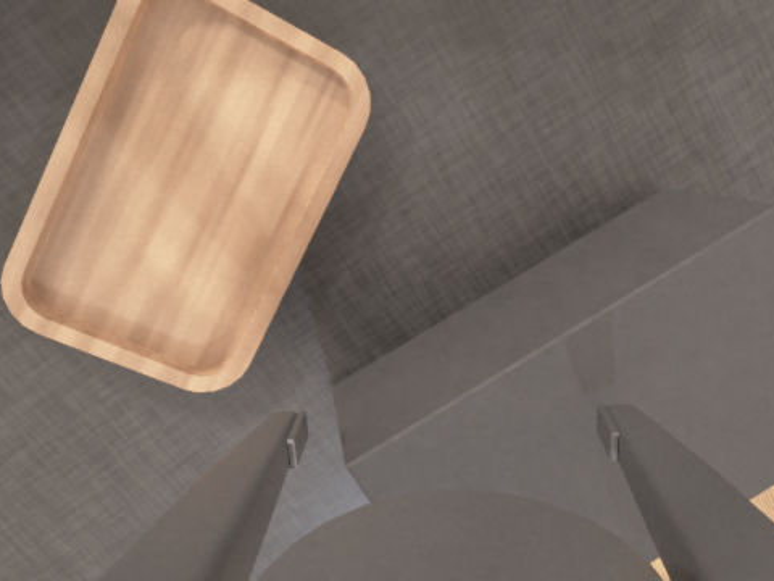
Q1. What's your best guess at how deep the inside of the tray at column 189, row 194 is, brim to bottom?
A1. 0.8 centimeters

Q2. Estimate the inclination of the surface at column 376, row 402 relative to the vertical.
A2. 0°

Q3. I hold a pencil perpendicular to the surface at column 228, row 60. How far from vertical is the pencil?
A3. 0°

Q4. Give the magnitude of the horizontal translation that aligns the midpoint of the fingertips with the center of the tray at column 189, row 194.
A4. 8.2 centimeters

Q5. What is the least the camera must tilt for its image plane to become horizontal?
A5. 16°

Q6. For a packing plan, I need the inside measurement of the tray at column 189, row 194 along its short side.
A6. 5.8 centimeters

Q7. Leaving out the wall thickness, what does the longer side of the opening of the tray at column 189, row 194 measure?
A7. 9.4 centimeters

